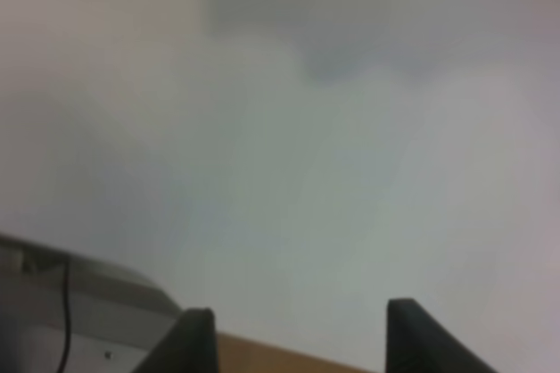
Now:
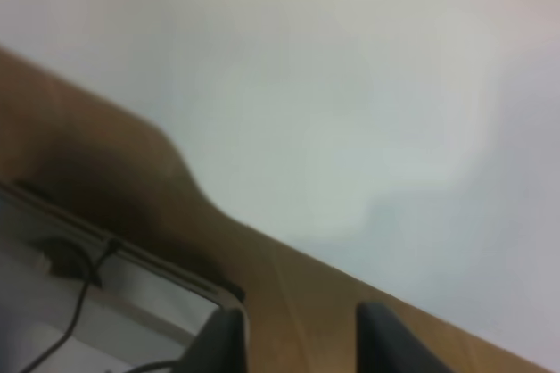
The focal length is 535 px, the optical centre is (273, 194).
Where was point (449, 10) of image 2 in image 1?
[417, 119]
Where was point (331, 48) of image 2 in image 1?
[299, 167]
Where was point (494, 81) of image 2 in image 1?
[459, 182]
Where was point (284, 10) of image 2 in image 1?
[247, 133]
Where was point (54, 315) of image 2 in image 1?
[46, 314]
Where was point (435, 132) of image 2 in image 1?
[403, 231]
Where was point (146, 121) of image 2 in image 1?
[122, 257]
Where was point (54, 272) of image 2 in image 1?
[31, 263]
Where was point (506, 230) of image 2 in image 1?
[464, 304]
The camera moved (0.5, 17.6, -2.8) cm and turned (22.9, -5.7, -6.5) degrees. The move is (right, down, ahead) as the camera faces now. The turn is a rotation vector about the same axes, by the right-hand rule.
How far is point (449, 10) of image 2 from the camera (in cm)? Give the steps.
In image 1: (417, 119)
Lens distortion: small
Without the rotation = (417, 119) rotated by (-22.9, 5.7, 6.5) degrees = (477, 359)
Shift in y = 359 - 10 = 349 px
Pixels from centre = 359 - 194 = 165 px
Depth = (focal length × move down - pixels from centre × move ahead) / shift = (535 × 17.6 - 165 × (-2.8)) / 349 = (9416 - (-462)) / 349 = 9878 / 349 = 28.3 cm
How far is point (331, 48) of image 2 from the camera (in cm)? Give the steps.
In image 1: (299, 167)
Lens distortion: small
Without the rotation = (299, 167) rotated by (-22.9, 5.7, 6.5) degrees = (347, 396)
Shift in y = 396 - 48 = 348 px
Pixels from centre = 396 - 194 = 202 px
Depth = (focal length × move down - pixels from centre × move ahead) / shift = (535 × 17.6 - 202 × (-2.8)) / 348 = (9416 - (-565.6)) / 348 = 9981.6 / 348 = 28.7 cm
